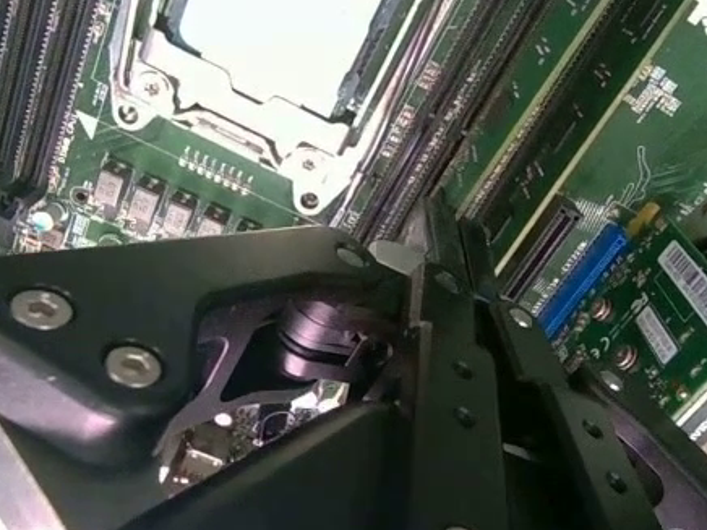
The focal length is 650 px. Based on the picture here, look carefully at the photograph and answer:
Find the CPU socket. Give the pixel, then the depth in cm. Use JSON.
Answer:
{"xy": [281, 4], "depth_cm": 16.2}

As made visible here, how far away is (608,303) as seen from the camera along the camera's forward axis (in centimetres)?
17.7

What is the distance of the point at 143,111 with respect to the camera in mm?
184

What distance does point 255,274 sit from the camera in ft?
0.33

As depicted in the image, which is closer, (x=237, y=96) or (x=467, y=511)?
(x=467, y=511)

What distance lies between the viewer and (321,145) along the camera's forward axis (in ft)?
0.59

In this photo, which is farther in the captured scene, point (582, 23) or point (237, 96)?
point (237, 96)

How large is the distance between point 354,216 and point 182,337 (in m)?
0.12

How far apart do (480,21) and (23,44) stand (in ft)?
0.40

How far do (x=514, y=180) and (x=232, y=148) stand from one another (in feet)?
0.26

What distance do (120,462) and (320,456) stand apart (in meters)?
0.02

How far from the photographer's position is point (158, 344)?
78 millimetres

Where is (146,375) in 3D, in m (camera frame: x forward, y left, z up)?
(0.073, 0.023, -0.012)

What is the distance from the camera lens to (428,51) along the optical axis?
16.9 centimetres

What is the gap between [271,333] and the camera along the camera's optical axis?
0.11 metres

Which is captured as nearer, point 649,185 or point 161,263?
point 161,263

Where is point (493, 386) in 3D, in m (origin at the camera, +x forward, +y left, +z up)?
(0.097, -0.022, -0.019)

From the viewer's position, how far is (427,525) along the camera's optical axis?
0.07 metres
